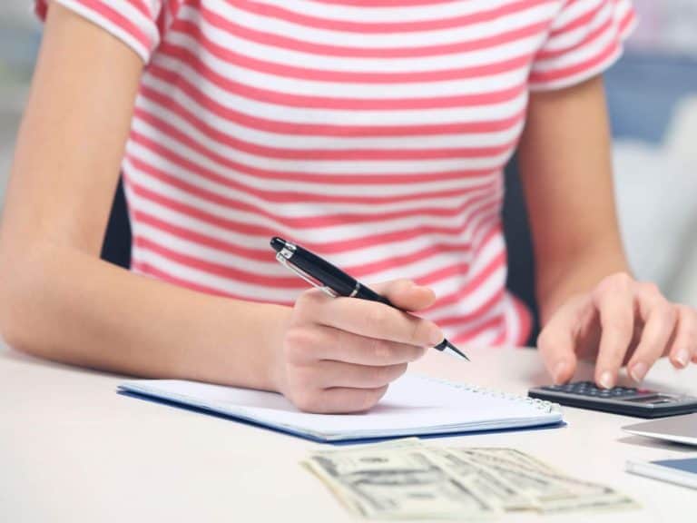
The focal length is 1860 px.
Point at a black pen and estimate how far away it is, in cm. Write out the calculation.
Location: (333, 279)
Endpoints: (271, 244), (468, 360)
Span in pixels = sqrt((468 - 271)^2 + (360 - 244)^2) = 229 px
True span: about 12.5 cm
Distance from the camera = focal length * true span / span in pixels = 1860 * 12.5 / 229 = 101.5 cm
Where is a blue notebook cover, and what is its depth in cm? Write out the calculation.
Location: (376, 422)
Endpoints: (119, 389), (562, 419)
Span in pixels = sqrt((562 - 119)^2 + (419 - 389)^2) = 444 px
True span: about 25.8 cm
Distance from the camera = focal length * true span / span in pixels = 1860 * 25.8 / 444 = 108.1 cm
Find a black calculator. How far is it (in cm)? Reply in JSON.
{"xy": [620, 400], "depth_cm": 113.9}
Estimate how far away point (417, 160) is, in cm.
152.9
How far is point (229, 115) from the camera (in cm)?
143.5
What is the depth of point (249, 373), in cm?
113.9
